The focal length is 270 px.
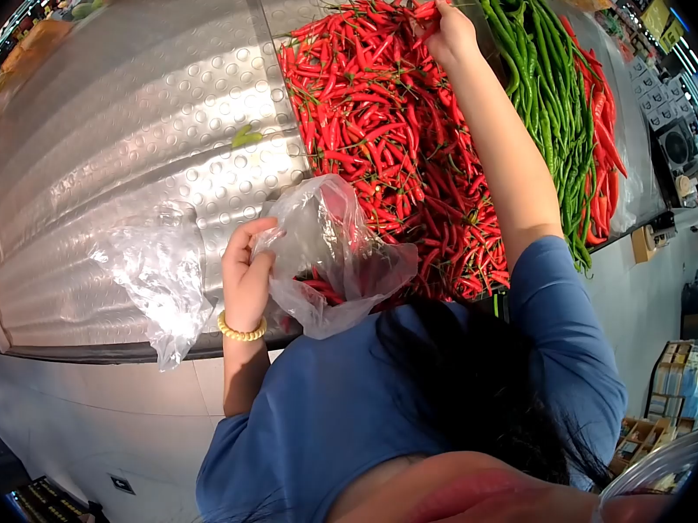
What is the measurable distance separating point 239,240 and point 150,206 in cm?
28.2

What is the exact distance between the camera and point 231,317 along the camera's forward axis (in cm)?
27.0

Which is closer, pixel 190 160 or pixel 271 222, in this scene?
pixel 271 222

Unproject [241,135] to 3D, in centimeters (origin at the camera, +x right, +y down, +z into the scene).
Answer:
(-17.4, -20.4, 37.7)

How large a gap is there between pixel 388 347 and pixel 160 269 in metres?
0.396

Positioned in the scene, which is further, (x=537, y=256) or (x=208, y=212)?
(x=208, y=212)

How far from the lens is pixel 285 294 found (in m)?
0.273

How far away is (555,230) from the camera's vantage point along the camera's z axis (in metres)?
0.232

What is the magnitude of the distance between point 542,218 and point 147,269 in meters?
0.614

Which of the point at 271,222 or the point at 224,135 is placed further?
the point at 224,135

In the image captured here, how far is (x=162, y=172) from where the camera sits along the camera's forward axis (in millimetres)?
363

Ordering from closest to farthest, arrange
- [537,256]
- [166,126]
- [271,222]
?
[537,256], [271,222], [166,126]

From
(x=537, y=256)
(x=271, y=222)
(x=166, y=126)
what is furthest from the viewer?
(x=166, y=126)

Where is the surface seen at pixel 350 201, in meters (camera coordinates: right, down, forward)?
(0.002, -0.076, 0.337)

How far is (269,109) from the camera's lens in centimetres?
37.5

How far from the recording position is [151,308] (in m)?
0.419

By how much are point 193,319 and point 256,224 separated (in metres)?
0.268

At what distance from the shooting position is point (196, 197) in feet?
1.312

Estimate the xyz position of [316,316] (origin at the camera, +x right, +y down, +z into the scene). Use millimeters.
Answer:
(-34, 58, 281)

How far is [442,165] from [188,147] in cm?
42.2

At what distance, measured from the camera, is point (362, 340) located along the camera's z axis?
0.864 ft

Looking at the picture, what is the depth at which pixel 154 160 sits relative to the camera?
1.165 feet

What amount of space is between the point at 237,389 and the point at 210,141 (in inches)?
15.30
